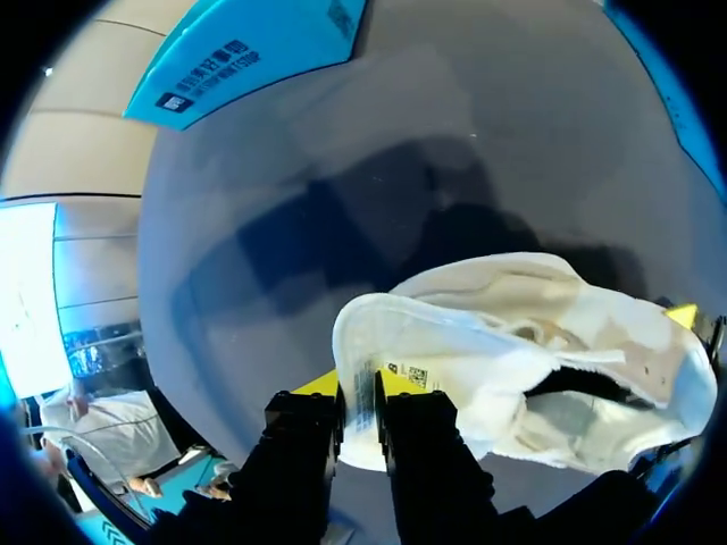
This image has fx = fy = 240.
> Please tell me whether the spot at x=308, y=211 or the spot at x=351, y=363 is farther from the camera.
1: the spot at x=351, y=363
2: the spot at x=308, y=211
2
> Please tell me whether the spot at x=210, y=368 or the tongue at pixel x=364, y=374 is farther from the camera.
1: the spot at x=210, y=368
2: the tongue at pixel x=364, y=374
1
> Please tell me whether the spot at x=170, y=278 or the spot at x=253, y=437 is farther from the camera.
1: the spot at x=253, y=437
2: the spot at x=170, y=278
2
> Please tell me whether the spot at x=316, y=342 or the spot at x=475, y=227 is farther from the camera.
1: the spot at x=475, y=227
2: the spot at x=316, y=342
2
